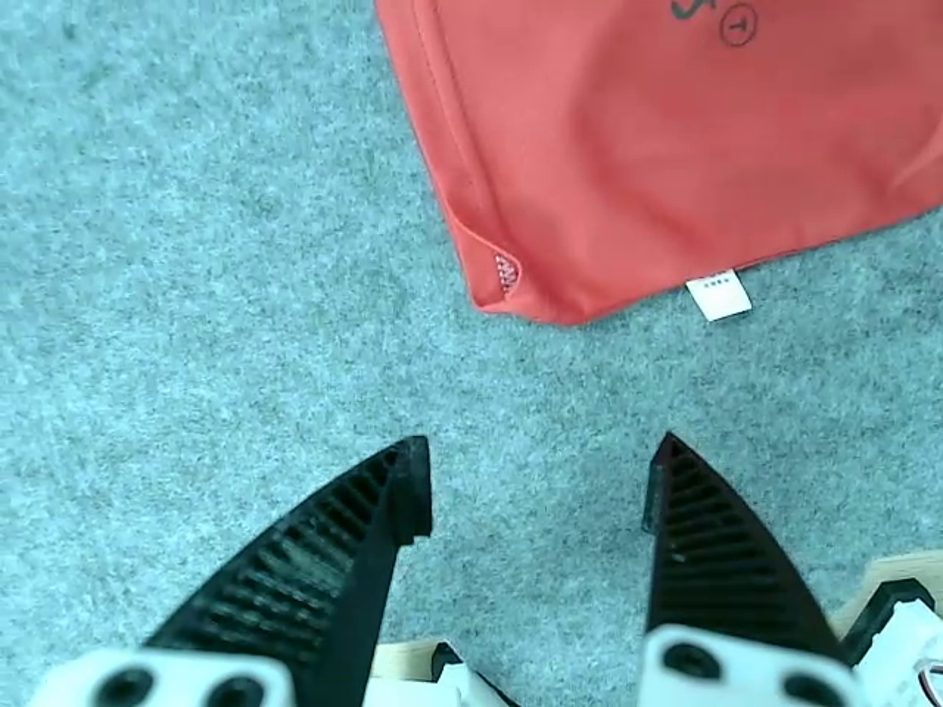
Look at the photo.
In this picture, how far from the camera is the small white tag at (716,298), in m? 0.22 m from the camera.
